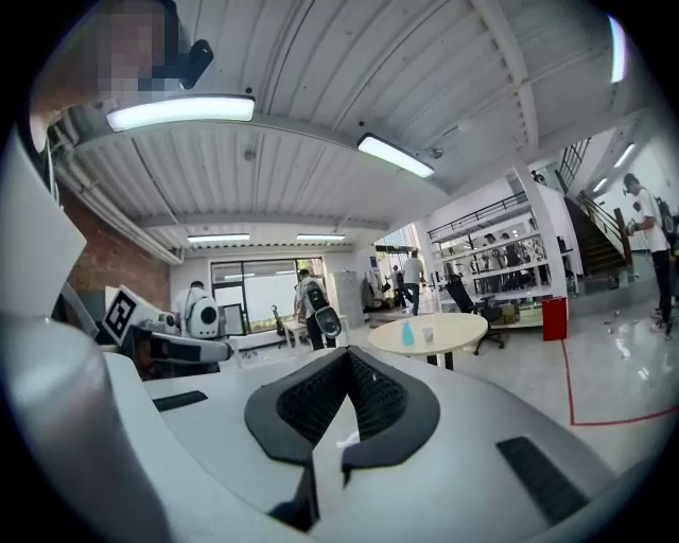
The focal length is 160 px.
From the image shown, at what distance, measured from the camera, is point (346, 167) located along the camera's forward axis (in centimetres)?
201.7

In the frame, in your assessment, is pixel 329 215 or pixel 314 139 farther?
pixel 329 215

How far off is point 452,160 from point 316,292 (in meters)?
2.993

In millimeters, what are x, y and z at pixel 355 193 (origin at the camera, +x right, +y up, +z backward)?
(163, 1366, -2717)

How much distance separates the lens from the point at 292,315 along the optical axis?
465.4cm

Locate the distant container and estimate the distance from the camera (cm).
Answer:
[406,334], 97.9 cm

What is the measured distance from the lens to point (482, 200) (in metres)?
5.460

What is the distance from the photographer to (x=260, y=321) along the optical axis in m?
4.177

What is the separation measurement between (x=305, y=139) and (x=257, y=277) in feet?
13.517

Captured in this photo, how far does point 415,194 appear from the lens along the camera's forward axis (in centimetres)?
296.5

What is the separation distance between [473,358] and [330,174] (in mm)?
3254

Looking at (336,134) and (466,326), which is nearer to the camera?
(466,326)

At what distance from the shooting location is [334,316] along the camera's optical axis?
2215 millimetres

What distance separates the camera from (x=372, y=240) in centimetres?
502.8

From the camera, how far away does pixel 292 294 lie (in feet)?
15.710

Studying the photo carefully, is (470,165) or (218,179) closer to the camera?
(218,179)

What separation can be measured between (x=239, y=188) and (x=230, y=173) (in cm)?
32.1

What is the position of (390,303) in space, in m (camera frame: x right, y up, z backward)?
(1.651, -1.295, -5.809)
